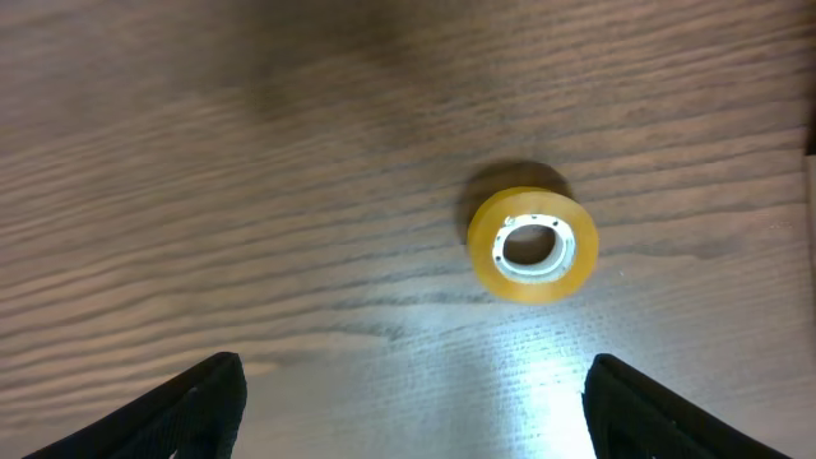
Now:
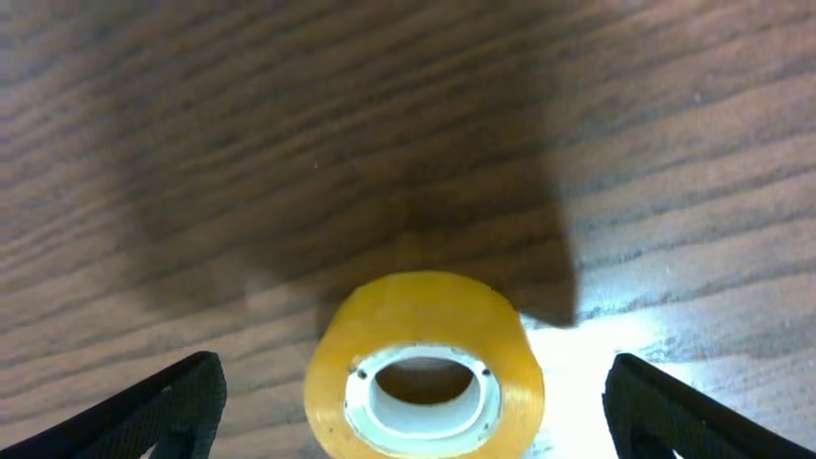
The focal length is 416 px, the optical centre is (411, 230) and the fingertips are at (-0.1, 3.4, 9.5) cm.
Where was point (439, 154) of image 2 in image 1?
[554, 123]
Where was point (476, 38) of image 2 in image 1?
[582, 69]
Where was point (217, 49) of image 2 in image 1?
[450, 54]
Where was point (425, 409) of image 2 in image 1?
[528, 266]
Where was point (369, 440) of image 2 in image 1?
[503, 273]
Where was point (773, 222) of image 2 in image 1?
[712, 182]
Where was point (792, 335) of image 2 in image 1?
[717, 246]
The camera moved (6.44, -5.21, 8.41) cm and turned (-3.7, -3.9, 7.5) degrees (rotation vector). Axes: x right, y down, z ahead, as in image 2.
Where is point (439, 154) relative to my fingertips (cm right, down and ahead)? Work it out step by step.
Match in image 1: (554, 123)
Lens distortion: small
With the camera's turn undone = (554, 123) rotated by (3.7, 3.9, -7.5) degrees = (572, 70)
Parallax in x = 572 - 439 = 133 px
Pixels from centre = 572 - 411 = 161 px
Depth = (focal length · move right - pixels from centre · move ahead) / parallax = (416 · 6.44 - 161 · 8.41) / 133 = (2679.04 - 1354.01) / 133 = 1325.03 / 133 = 10.0 cm
Right of the camera = (x - centre x) · depth / focal length = (439 - 411) · 10.0 / 416 = 0.7 cm
Down from the camera = (y - centre y) · depth / focal length = (154 - 230) · 10.0 / 416 = -1.8 cm
From the fingertips = (right, down, depth) - fingertips = (0.7, -1.8, 10.0) - (-0.1, 3.4, 9.5) = (0.8, -5.2, 0.5) cm
Would the fingertips close on that exact spot? no
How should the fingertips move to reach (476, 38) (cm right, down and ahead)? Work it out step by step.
Match in image 1: (582, 69)
Lens distortion: small
With the camera's turn undone = (582, 69) rotated by (3.7, 3.9, -7.5) degrees = (596, 7)
Parallax in x = 596 - 476 = 120 px
Pixels from centre = 596 - 411 = 185 px
Depth = (focal length · move right - pixels from centre · move ahead) / parallax = (416 · 6.44 - 185 · 8.41) / 120 = (2679.04 - 1555.85) / 120 = 1123.19 / 120 = 9.4 cm
Right of the camera = (x - centre x) · depth / focal length = (476 - 411) · 9.4 / 416 = 1.5 cm
Down from the camera = (y - centre y) · depth / focal length = (38 - 230) · 9.4 / 416 = -4.3 cm
From the fingertips = (right, down, depth) - fingertips = (1.5, -4.3, 9.4) - (-0.1, 3.4, 9.5) = (1.6, -7.7, -0.1) cm
Would the fingertips close on that exact spot? no
